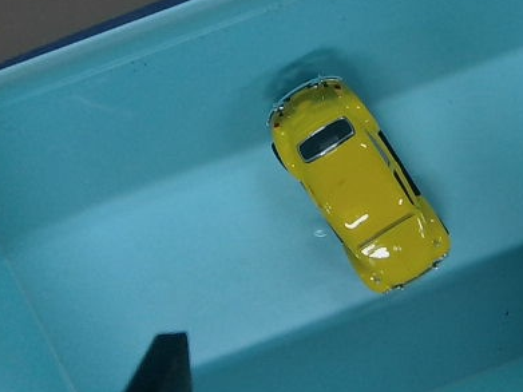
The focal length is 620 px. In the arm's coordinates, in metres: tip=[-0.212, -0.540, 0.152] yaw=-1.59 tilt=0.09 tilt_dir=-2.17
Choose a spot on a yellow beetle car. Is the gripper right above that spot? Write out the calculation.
Yellow beetle car: at (331, 145)
Spot straight below the gripper: (337, 213)
Error right in the image: about -0.003 m
Error up in the image: about 0.031 m
Image right, in the arm's axes = (cos(yaw), sin(yaw)) = (cos(-1.59), sin(-1.59)) = (-0.019, -1.000)
Image up, in the arm's axes = (-sin(yaw), cos(yaw)) = (1.000, -0.019)
Move = error right * image right + error up * image up = -0.003 * (-0.019, -1.000) + 0.031 * (1.000, -0.019) = (0.031, 0.002) m
Goal = tip + move = (-0.212, -0.540) + (0.031, 0.002) = (-0.181, -0.538) m
Distance to move = sqrt(0.031^2 + 0.002^2) = 0.031 m
Lined up (within 0.02 m)? 0.031 >= 0.02, so no
